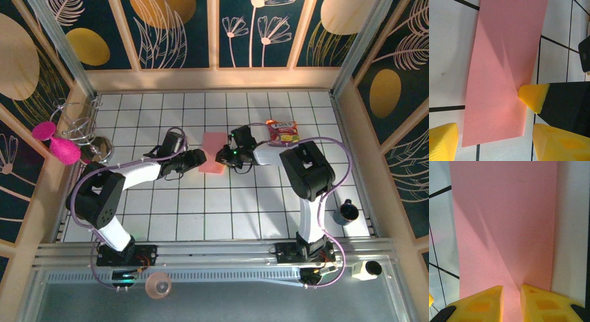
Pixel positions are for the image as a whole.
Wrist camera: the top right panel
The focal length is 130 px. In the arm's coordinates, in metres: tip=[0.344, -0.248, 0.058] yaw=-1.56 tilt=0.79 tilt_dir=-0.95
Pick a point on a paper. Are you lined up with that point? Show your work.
Paper: at (500, 74)
Where the gripper would land if lowered straight down: (463, 114)
Gap right in the picture ≈ 0.046 m
Gap up in the picture ≈ 0.041 m
Picture right, in the arm's axes = (cos(yaw), sin(yaw)) = (cos(-1.56), sin(-1.56)) = (0.011, -1.000)
Picture up, in the arm's axes = (-sin(yaw), cos(yaw)) = (1.000, 0.011)
Move = gap right × picture right + gap up × picture up = 0.046 × (0.011, -1.000) + 0.041 × (1.000, 0.011) = (0.042, -0.046) m
Target = tip + move = (0.344, -0.248) + (0.042, -0.046) = (0.386, -0.294) m
Length of the move = √(0.042² + (-0.046)²) = 0.062 m
Lined up (within 0.02 m)? 0.062 ≥ 0.02, so no
